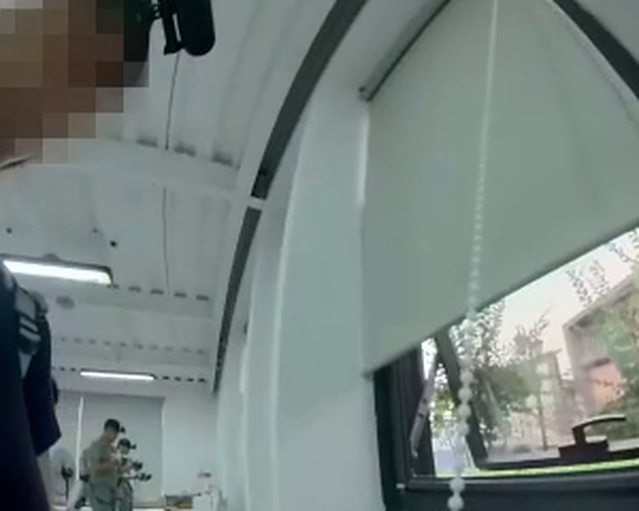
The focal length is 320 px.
Estimate the camera's range to the roller blind at <499, 175>.
About 0.52 meters.
How far from the camera would you say the spot at <335, 356> is?
About 0.77 meters.
What's the range from the camera to the spot at <224, 265>?
About 2.81 meters.
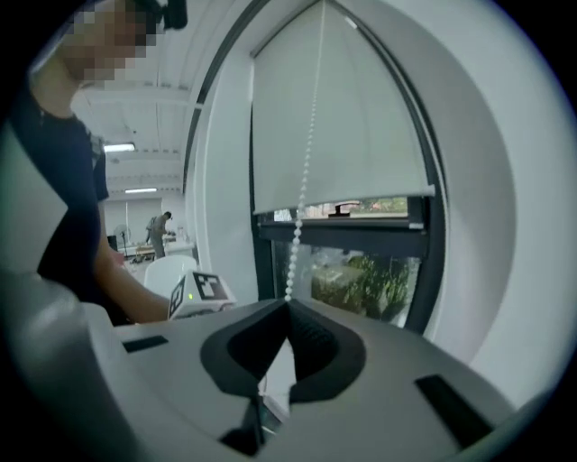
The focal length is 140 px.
Estimate the camera's range to the blind at <342, 126>.
About 0.31 meters.
How far from the camera would you say the spot at <177, 299> is?
About 0.14 meters.
What's the range from the camera to the spot at <278, 277>?
About 0.87 meters.
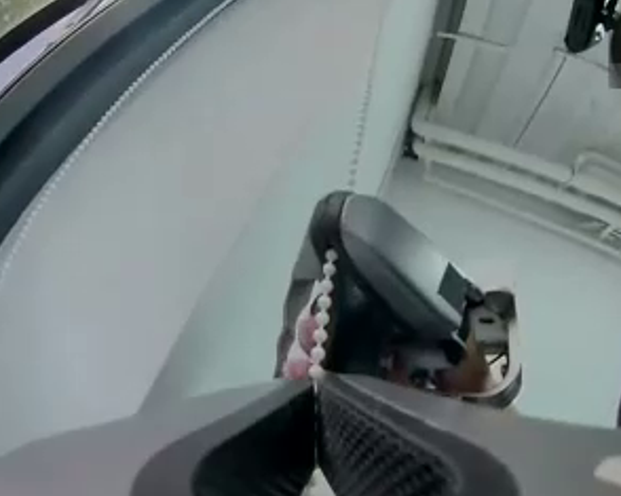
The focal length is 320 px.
Estimate the camera's range to the spot at <410, 1>.
About 0.50 meters.
How far from the camera would you say the spot at <503, 127> is?
About 1.79 meters.
What's the range from the camera to the spot at <444, 110>?
About 1.70 meters.
